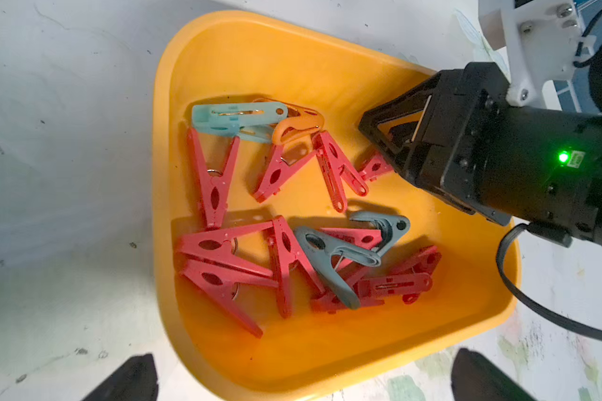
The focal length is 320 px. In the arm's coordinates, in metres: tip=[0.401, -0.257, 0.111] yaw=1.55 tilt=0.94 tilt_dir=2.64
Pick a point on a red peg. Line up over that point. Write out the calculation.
Red peg: pixel (280, 170)
Spot straight below the gripper: (213, 330)
Offset right in the picture ~ 0.036 m
Offset up in the picture ~ 0.088 m
Picture right, in the arm's axes = (cos(yaw), sin(yaw)) = (cos(1.55), sin(1.55)) = (0.021, 1.000)
Picture up, in the arm's axes = (-sin(yaw), cos(yaw)) = (-1.000, 0.021)
Move = offset right * picture right + offset up * picture up = 0.036 * (0.021, 1.000) + 0.088 * (-1.000, 0.021) = (-0.087, 0.038) m
Goal = tip + move = (0.401, -0.257) + (-0.087, 0.038) = (0.314, -0.219) m
Length of the move = sqrt((-0.087)**2 + 0.038**2) = 0.095 m
Lined up before moving (within 0.02 m)? 0.095 >= 0.02, so no
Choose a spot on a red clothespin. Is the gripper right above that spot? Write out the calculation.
Red clothespin: pixel (214, 184)
Spot straight below the gripper: (213, 330)
Offset right in the picture ~ -0.007 m
Offset up in the picture ~ 0.072 m
Picture right, in the arm's axes = (cos(yaw), sin(yaw)) = (cos(1.55), sin(1.55)) = (0.021, 1.000)
Picture up, in the arm's axes = (-sin(yaw), cos(yaw)) = (-1.000, 0.021)
Move = offset right * picture right + offset up * picture up = -0.007 * (0.021, 1.000) + 0.072 * (-1.000, 0.021) = (-0.072, -0.005) m
Goal = tip + move = (0.401, -0.257) + (-0.072, -0.005) = (0.329, -0.262) m
Length of the move = sqrt((-0.072)**2 + (-0.005)**2) = 0.072 m
Lined up (within 0.02 m)? 0.072 >= 0.02, so no
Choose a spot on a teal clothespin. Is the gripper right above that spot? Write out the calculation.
Teal clothespin: pixel (233, 119)
Spot straight below the gripper: (213, 330)
Offset right in the picture ~ 0.000 m
Offset up in the picture ~ 0.111 m
Picture right, in the arm's axes = (cos(yaw), sin(yaw)) = (cos(1.55), sin(1.55)) = (0.021, 1.000)
Picture up, in the arm's axes = (-sin(yaw), cos(yaw)) = (-1.000, 0.021)
Move = offset right * picture right + offset up * picture up = 0.000 * (0.021, 1.000) + 0.111 * (-1.000, 0.021) = (-0.111, 0.002) m
Goal = tip + move = (0.401, -0.257) + (-0.111, 0.002) = (0.290, -0.255) m
Length of the move = sqrt((-0.111)**2 + 0.002**2) = 0.111 m
Lined up (within 0.02 m)? 0.111 >= 0.02, so no
